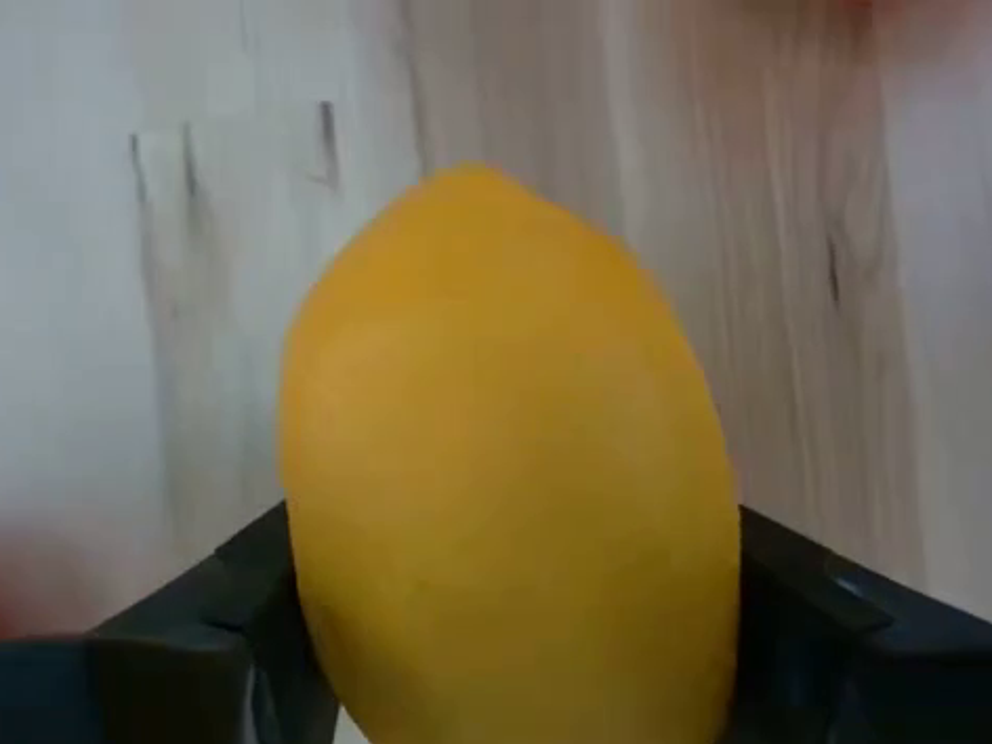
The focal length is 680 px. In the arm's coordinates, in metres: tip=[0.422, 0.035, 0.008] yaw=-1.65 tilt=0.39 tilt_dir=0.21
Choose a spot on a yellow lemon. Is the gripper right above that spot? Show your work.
Yellow lemon: pixel (511, 463)
Where the gripper would land: (504, 504)
Error right in the picture: about 0.002 m
Error up in the picture: about 0.010 m
Picture right, in the arm's axes = (cos(yaw), sin(yaw)) = (cos(-1.65), sin(-1.65)) = (-0.079, -0.997)
Picture up, in the arm's axes = (-sin(yaw), cos(yaw)) = (0.997, -0.079)
Move = error right * picture right + error up * picture up = 0.002 * (-0.079, -0.997) + 0.010 * (0.997, -0.079) = (0.010, -0.003) m
Target = tip + move = (0.422, 0.035) + (0.010, -0.003) = (0.432, 0.032) m
Distance to move = sqrt(0.010^2 + (-0.003)^2) = 0.010 m
Lined up (within 0.02 m)? 0.010 < 0.02, so yes
